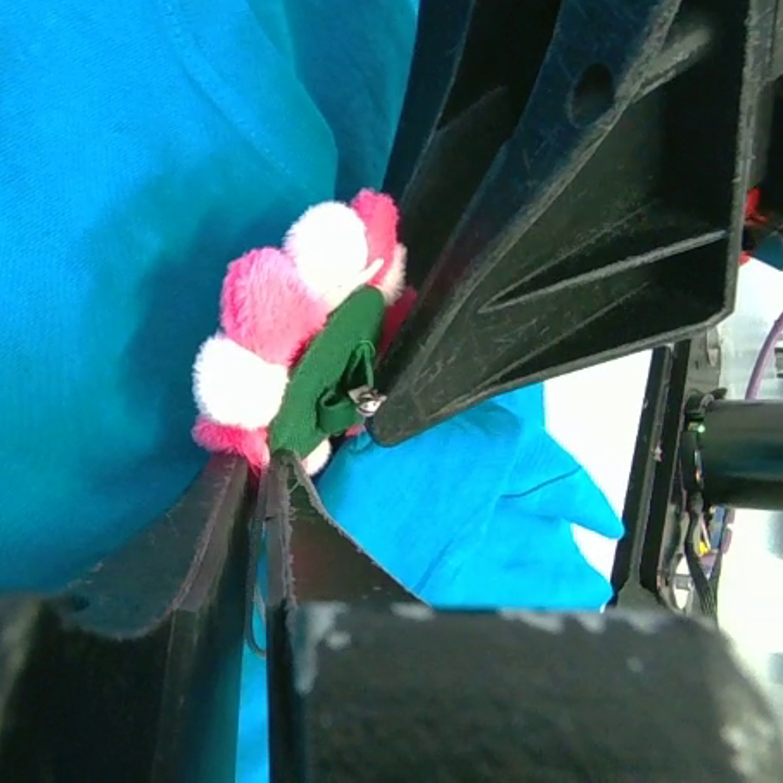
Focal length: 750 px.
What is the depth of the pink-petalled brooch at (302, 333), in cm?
13.3
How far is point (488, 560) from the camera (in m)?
0.247
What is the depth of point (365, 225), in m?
0.135
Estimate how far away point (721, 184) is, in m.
0.136
